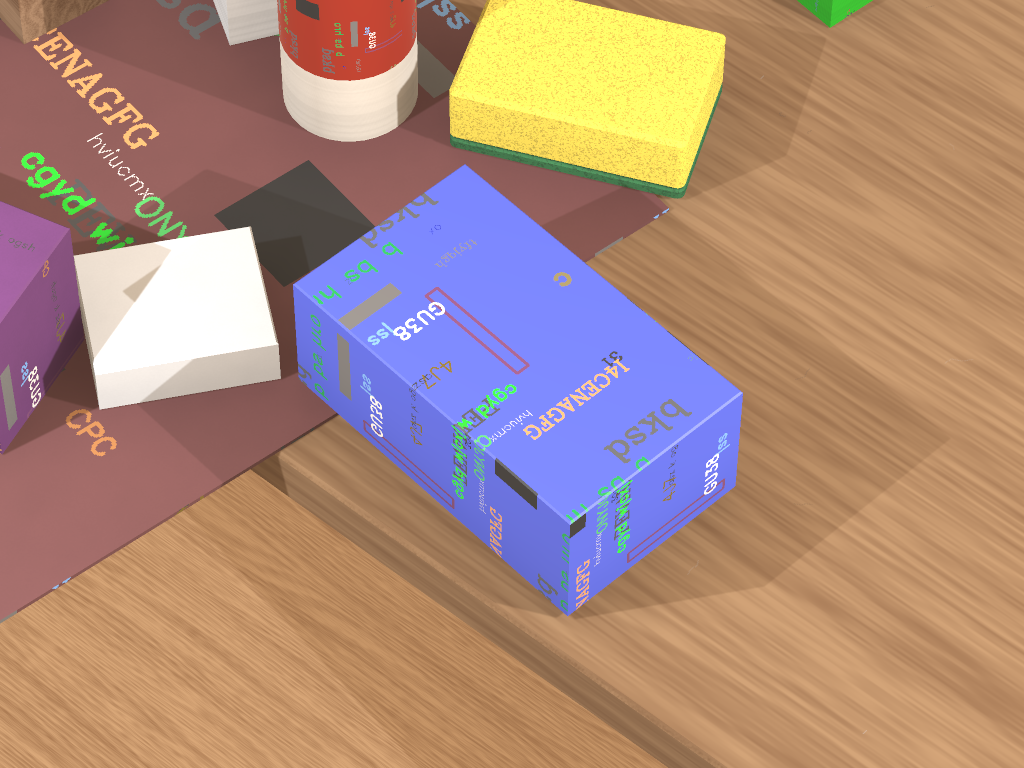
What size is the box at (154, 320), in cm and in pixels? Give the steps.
True span ≈ 7.7 cm
Edge pixels: (85, 332), (268, 301)
Span in pixels = √((268 - 85)² + (332 - 301)²) = 186 px
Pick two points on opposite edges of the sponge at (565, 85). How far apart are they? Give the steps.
True span ≈ 11.2 cm
Edge pixels: (461, 61), (711, 119)
Span in pixels = √((711 - 461)² + (119 - 61)²) = 257 px
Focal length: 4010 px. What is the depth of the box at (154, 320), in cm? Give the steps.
Distance = focal length · true span / span in pixels = 4010 · 7.7 / 186 = 166.0 cm
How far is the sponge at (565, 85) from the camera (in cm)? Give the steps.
Distance = focal length · true span / span in pixels = 4010 · 11.2 / 257 = 174.8 cm
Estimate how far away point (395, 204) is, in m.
1.739
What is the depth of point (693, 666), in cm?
159.7
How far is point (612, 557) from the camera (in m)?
1.604
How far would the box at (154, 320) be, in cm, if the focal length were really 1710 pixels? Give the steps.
Distance = focal length · true span / span in pixels = 1710 · 7.7 / 186 = 70.8 cm
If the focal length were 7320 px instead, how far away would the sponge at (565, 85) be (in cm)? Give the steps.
Distance = focal length · true span / span in pixels = 7320 · 11.2 / 257 = 319.0 cm
